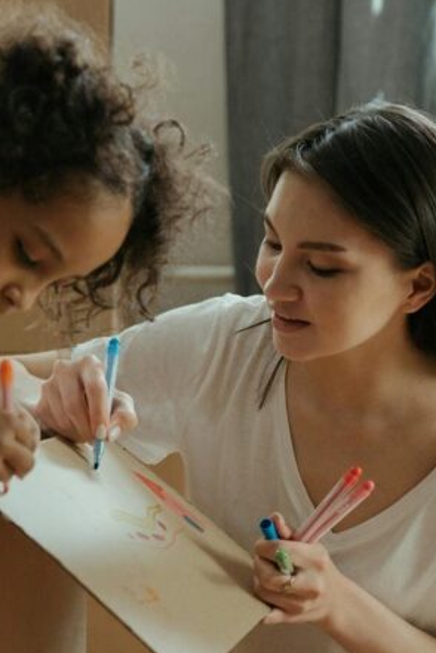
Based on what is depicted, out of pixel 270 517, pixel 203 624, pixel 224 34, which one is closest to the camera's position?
pixel 203 624

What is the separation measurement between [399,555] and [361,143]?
1.15 feet

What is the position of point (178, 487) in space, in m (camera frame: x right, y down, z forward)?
(-0.05, 0.22, 2.26)

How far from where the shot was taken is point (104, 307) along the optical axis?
1350 mm

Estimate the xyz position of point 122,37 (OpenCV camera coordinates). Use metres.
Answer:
(-0.16, -0.47, 2.74)

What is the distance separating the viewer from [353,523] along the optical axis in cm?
145

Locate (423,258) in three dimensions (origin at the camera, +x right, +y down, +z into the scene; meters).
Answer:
(0.17, -0.06, 1.42)

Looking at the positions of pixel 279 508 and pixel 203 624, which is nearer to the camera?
pixel 203 624

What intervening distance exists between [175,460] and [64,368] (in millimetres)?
958

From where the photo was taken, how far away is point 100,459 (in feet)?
4.18

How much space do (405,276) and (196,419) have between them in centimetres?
26

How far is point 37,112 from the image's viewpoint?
1.13m

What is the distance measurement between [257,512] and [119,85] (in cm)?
47

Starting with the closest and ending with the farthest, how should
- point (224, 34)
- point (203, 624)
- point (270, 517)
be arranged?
point (203, 624) < point (270, 517) < point (224, 34)

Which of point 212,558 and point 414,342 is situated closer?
point 212,558

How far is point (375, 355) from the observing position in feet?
4.91

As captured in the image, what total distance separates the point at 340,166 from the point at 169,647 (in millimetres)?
511

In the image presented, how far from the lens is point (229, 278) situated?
266 centimetres

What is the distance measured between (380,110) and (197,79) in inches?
51.5

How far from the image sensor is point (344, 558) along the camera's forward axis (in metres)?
1.44

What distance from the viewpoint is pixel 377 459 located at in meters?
1.47

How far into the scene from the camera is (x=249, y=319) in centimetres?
159

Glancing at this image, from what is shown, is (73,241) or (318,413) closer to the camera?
(73,241)
